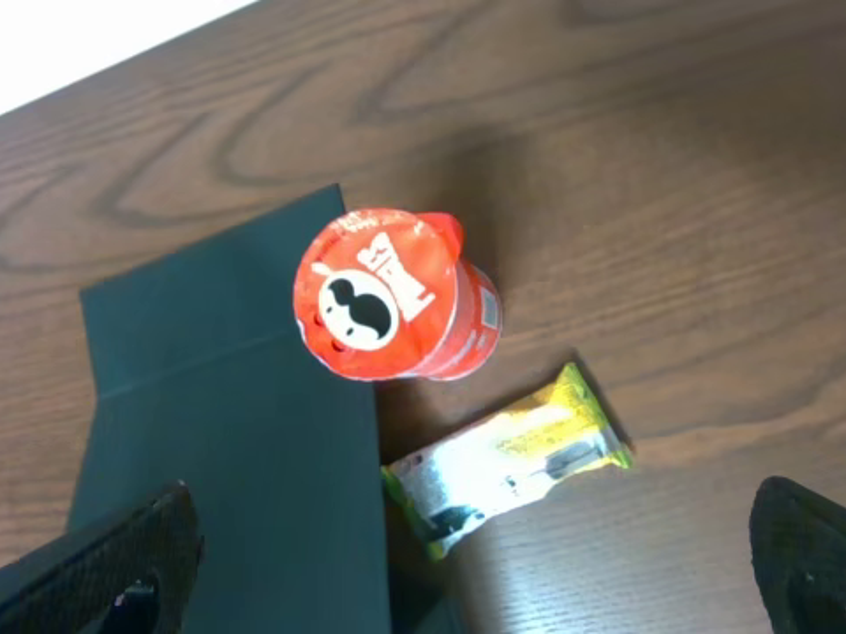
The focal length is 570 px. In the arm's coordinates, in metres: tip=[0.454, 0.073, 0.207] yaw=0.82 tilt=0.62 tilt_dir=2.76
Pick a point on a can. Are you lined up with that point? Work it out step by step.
Can: at (397, 310)
Going straight down, the gripper lands at: (564, 441)
Gap right in the picture ≈ -0.058 m
Gap up in the picture ≈ 0.054 m
Picture right, in the arm's axes = (cos(yaw), sin(yaw)) = (cos(0.82), sin(0.82)) = (0.682, 0.731)
Picture up, in the arm's axes = (-sin(yaw), cos(yaw)) = (-0.731, 0.682)
Move = gap right * picture right + gap up * picture up = -0.058 * (0.682, 0.731) + 0.054 * (-0.731, 0.682) = (-0.079, -0.006) m
Goal = tip + move = (0.454, 0.073) + (-0.079, -0.006) = (0.375, 0.067) m
Distance to move = sqrt((-0.079)^2 + (-0.006)^2) = 0.079 m
Lined up (within 0.02 m)? 0.079 >= 0.02, so no
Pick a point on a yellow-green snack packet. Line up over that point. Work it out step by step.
Yellow-green snack packet: at (496, 465)
Going straight down, the gripper lands at: (564, 441)
Gap right in the picture ≈ -0.033 m
Gap up in the picture ≈ -0.013 m
Picture right, in the arm's axes = (cos(yaw), sin(yaw)) = (cos(0.82), sin(0.82)) = (0.682, 0.731)
Picture up, in the arm's axes = (-sin(yaw), cos(yaw)) = (-0.731, 0.682)
Move = gap right * picture right + gap up * picture up = -0.033 * (0.682, 0.731) + (-0.013) * (-0.731, 0.682) = (-0.013, -0.033) m
Goal = tip + move = (0.454, 0.073) + (-0.013, -0.033) = (0.441, 0.040) m
Distance to move = sqrt((-0.013)^2 + (-0.033)^2) = 0.035 m
Lined up to begin with (within 0.02 m)? 0.035 >= 0.02, so no
